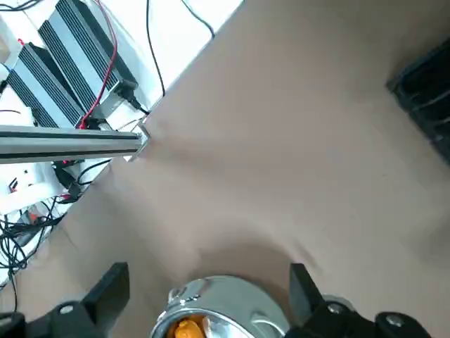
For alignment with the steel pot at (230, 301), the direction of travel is right.
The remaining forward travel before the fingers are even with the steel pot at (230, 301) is 11 in.
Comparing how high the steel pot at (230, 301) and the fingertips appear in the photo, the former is lower.
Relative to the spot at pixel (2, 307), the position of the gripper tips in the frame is higher.
